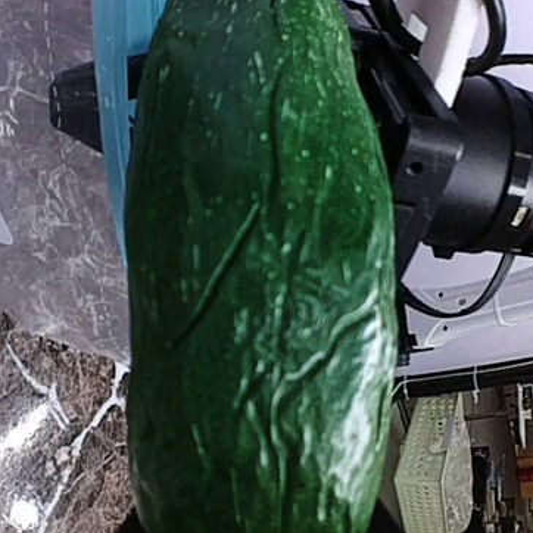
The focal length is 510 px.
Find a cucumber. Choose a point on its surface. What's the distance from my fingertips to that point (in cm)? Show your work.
Where the fingertips would meet: at (257, 501), depth: about 9.2 cm
Cucumber: at (262, 243), depth: about 6.3 cm
Forward = object depth - fingertip depth = 6.3 - 9.2 = -2.9 cm
Right of the fingertips: about 0.0 cm
Down from the fingertips: about -5.3 cm
Total distance = sqrt(forward^2 + right^2 + down^2) = sqrt((-2.9)^2 + 0.0^2 + (-5.3)^2) = 6.0 cm
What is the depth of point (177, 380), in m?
0.062
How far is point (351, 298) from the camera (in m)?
0.063
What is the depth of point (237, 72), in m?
0.068
